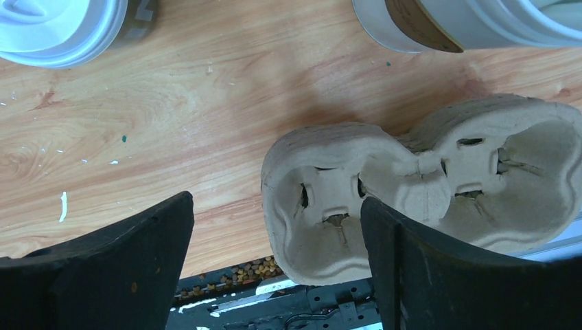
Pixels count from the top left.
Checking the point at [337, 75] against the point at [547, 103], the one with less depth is the point at [547, 103].
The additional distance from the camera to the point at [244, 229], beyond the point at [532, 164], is eight centimetres.
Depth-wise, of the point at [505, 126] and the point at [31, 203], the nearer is the point at [505, 126].
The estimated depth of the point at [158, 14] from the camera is twenty-three centimetres.
